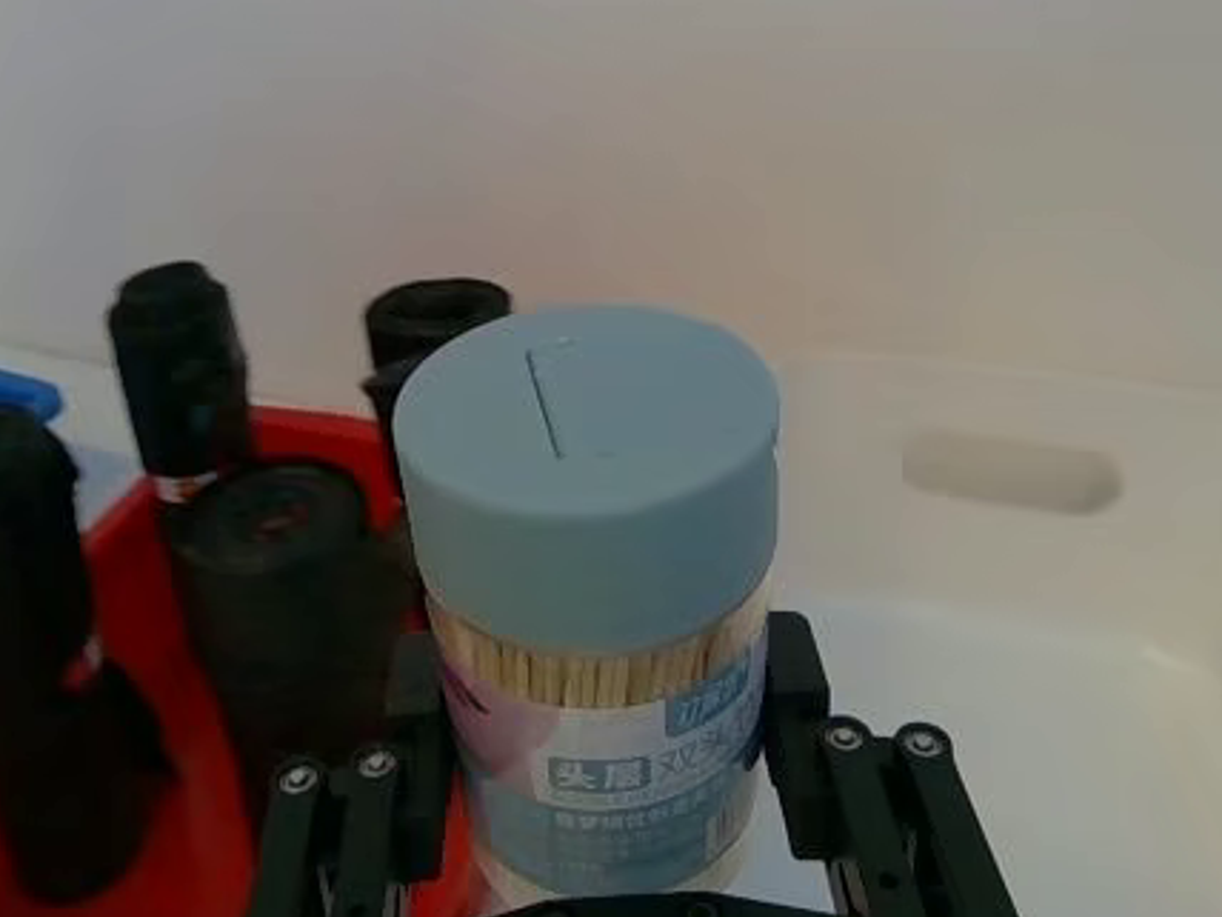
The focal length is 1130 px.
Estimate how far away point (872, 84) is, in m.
0.430
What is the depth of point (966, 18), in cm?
40.8
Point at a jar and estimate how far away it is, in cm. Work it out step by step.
Pixel: (586, 449)
Endpoints: (431, 616), (763, 586)
Apparent size = sqrt((763 - 431)**2 + (616 - 586)**2) = 333 px
Real size ~ 4.0 cm
Depth = focal length * real size / apparent size = 1130 * 4.0 / 333 = 13.6 cm
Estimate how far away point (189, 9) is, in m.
0.507
